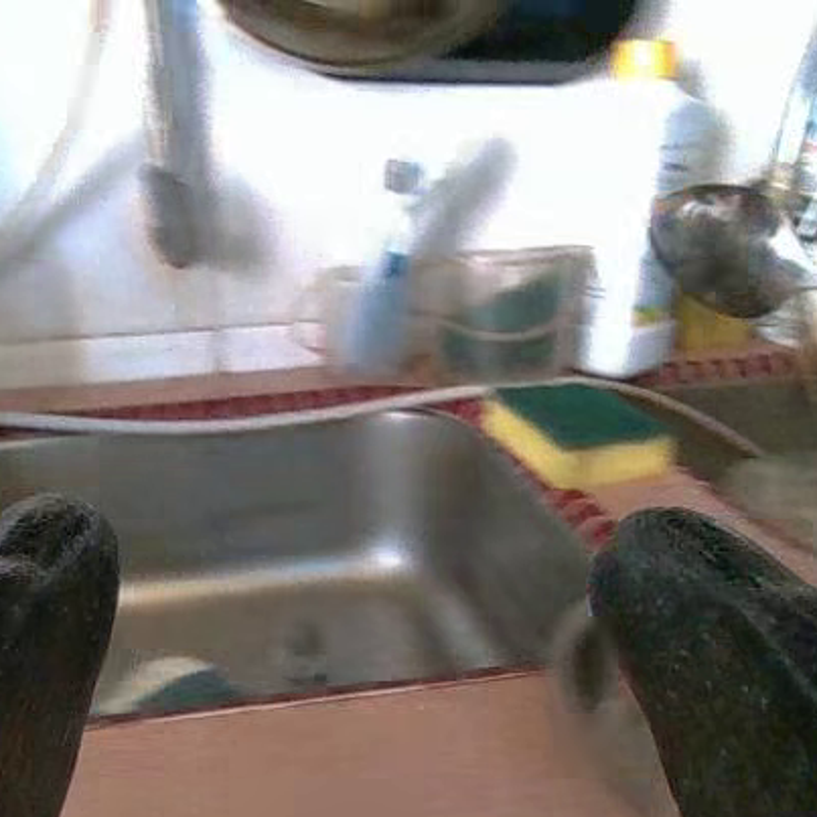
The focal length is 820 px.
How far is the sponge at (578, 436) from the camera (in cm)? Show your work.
Physical size ≈ 10.0 cm
Endpoints: (493, 436), (672, 436)
Size in pixels = 672 − 493 = 179 px
Distance from the camera = focal length × physical size ÷ size in pixels = 820 × 10.0 ÷ 179 = 45.8 cm
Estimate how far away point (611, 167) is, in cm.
55.9
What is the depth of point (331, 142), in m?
0.597
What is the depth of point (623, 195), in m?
0.558
